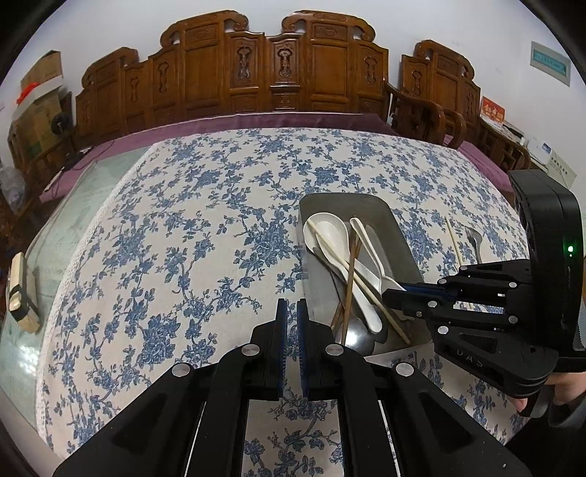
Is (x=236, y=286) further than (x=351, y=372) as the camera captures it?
Yes

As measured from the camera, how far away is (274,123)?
2.985 feet

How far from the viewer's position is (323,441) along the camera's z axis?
0.495 feet

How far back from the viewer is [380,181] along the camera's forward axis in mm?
417

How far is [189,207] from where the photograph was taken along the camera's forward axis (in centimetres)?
34.8

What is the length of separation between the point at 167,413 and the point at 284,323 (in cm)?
6.6

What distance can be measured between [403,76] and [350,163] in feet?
3.688

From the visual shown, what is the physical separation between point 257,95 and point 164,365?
1258mm

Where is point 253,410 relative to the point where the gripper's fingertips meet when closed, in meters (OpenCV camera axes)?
(-0.036, 0.116, 0.040)

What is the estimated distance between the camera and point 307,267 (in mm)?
276

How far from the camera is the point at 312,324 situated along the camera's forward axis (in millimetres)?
99

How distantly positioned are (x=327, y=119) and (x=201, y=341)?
43.03 inches

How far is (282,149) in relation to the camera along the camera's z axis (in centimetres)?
48.7

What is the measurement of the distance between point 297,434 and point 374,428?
16.7 centimetres

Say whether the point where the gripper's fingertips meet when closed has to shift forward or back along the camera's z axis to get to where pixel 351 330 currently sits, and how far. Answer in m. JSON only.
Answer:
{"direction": "forward", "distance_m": 0.095}

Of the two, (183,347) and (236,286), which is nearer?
(183,347)

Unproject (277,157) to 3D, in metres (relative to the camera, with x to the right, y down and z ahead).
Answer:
(-0.034, -0.199, 0.460)

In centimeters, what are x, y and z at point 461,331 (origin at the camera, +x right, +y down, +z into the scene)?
(10.2, 4.9, 10.1)

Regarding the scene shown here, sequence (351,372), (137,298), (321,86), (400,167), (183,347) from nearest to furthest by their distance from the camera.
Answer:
(351,372)
(183,347)
(137,298)
(400,167)
(321,86)

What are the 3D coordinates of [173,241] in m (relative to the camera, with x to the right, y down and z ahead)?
(-0.176, -0.011, 0.299)

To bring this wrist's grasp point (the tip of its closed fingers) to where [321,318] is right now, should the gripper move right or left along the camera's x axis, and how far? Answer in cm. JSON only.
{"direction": "right", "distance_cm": 3.1}

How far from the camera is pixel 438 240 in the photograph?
31.8 cm

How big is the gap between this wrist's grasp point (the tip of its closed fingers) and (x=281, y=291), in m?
0.128

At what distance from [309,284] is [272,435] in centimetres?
17.2

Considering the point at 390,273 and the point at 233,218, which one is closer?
the point at 390,273

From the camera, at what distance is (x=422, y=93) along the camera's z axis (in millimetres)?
988

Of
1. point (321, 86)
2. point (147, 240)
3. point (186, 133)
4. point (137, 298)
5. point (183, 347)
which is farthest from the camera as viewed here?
point (321, 86)
